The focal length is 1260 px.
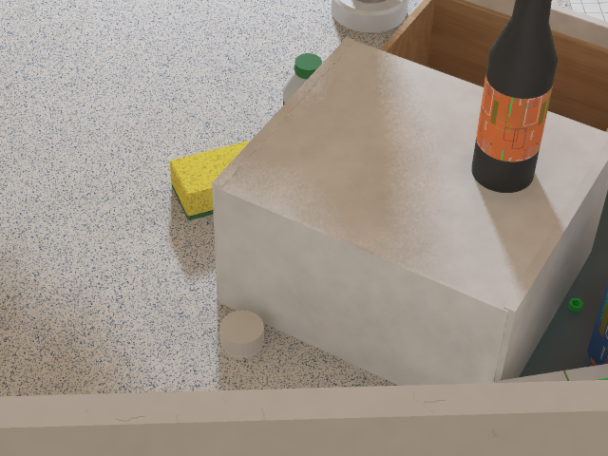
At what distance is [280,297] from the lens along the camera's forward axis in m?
1.242

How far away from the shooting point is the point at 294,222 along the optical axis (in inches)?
45.54

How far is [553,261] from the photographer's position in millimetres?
1163

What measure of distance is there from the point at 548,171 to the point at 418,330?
20.2 centimetres

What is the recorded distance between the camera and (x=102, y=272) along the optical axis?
1.331m

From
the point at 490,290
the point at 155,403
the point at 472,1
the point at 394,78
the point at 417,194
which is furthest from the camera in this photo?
the point at 472,1

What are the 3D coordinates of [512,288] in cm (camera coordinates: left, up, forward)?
(-18.3, -5.3, 110.3)

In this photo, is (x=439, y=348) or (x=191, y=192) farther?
(x=191, y=192)

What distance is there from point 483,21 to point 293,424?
0.907 m

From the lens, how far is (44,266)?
4.380ft

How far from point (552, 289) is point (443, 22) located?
0.417m

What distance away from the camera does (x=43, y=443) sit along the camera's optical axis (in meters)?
0.654

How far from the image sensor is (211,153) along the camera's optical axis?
1406 mm

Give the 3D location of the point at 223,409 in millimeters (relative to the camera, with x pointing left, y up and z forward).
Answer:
(42, -94, 654)

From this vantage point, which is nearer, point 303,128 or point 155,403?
point 155,403

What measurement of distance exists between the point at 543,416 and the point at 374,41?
1.019 metres

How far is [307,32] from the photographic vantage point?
1.630 meters
